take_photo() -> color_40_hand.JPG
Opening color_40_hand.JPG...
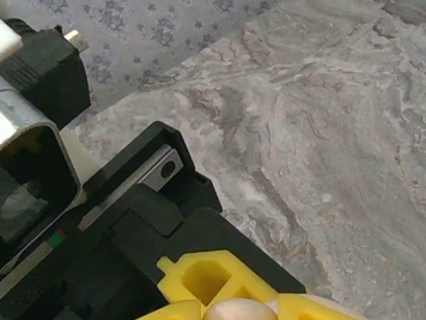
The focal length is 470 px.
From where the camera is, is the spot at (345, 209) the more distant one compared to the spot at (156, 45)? No.
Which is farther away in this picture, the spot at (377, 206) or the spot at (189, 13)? The spot at (189, 13).
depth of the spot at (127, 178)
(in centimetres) Around 15 cm.
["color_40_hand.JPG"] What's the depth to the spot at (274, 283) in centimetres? Around 12 cm.
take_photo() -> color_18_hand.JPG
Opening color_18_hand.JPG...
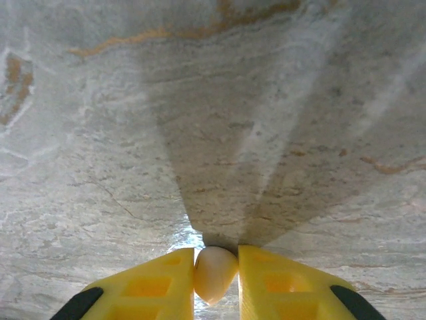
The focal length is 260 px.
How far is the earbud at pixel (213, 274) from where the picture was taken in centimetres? Around 8 cm.
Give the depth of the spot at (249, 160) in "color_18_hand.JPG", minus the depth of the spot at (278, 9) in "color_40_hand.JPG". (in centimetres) -67 cm.
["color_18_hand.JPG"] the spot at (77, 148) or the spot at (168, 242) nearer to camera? The spot at (77, 148).
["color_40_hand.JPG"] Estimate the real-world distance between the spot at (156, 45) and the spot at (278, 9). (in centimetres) Around 20 cm.
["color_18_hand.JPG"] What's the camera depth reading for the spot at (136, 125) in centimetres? Around 6 cm.
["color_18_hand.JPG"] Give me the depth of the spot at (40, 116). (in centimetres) Around 6 cm.
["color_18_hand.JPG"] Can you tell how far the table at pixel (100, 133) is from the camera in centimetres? Around 6 cm.
